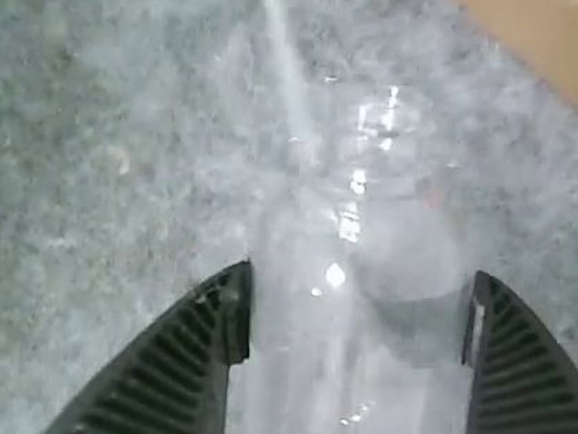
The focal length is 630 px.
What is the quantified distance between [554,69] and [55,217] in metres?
0.16

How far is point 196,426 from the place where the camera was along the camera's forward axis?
9.5 centimetres

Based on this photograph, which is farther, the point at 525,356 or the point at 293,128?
the point at 293,128

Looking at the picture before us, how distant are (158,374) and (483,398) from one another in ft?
0.17

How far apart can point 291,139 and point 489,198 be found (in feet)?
0.22

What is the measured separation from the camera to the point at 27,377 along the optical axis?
20.2cm

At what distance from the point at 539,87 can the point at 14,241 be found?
0.17 metres

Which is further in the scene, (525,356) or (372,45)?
(372,45)

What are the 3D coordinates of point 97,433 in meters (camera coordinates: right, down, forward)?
(-0.026, 0.029, 0.090)

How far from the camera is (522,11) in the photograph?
175 mm

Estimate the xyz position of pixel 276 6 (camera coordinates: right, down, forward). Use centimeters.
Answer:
(-0.4, -6.6, 19.8)

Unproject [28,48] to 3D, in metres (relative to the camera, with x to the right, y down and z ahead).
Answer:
(-0.079, -0.052, 0.200)

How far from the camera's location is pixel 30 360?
0.662 feet

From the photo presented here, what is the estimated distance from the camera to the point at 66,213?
0.658 feet

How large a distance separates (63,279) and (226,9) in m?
0.10

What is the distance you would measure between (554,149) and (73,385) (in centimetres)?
16.7

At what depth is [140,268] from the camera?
0.657 ft

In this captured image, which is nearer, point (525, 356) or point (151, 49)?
point (525, 356)

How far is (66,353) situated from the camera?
0.661ft

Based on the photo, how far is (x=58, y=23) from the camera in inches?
7.84

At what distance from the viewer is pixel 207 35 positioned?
0.20m
